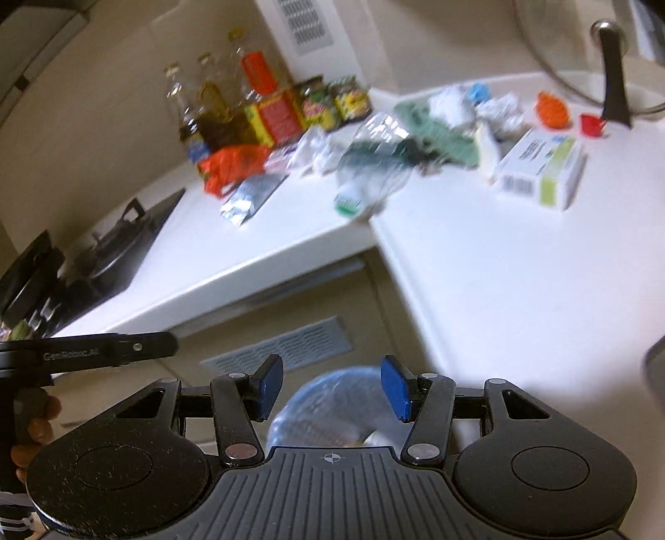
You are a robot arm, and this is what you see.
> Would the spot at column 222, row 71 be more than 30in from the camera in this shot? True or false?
False.
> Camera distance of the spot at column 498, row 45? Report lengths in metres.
0.349m.
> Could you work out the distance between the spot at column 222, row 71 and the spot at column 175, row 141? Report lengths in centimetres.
28.0cm.
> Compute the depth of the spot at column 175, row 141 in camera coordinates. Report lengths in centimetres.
72.2cm.
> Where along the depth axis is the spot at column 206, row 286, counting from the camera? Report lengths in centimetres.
32.9cm.
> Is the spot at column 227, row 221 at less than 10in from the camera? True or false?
False.
